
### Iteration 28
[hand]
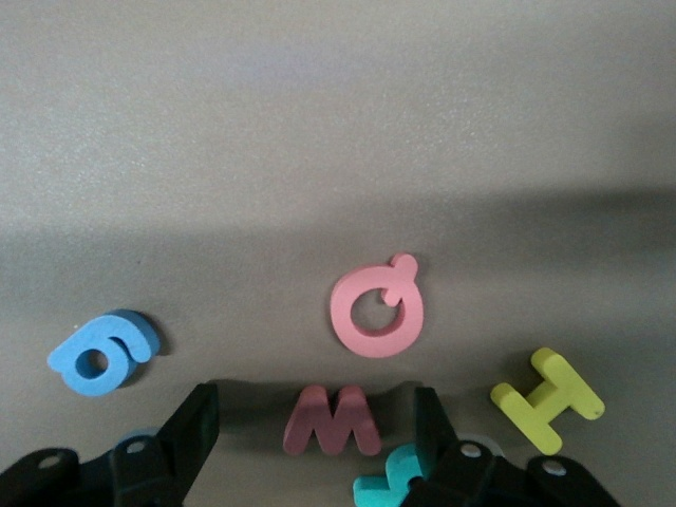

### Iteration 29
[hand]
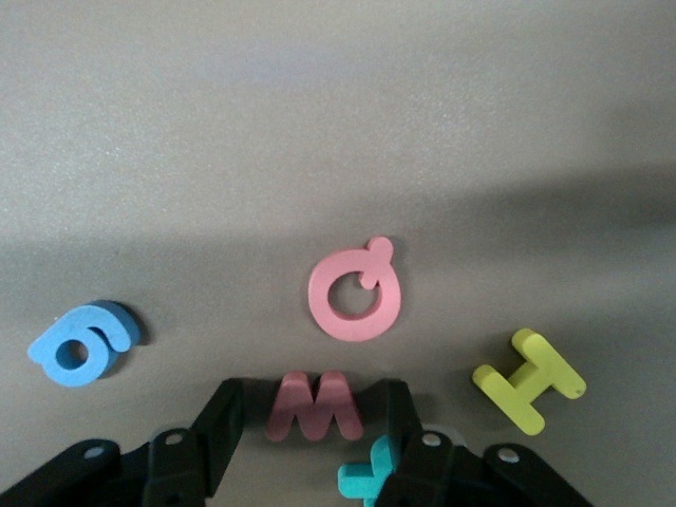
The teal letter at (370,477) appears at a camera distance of 15 cm.
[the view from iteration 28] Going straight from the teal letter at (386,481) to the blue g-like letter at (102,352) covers 12 cm.
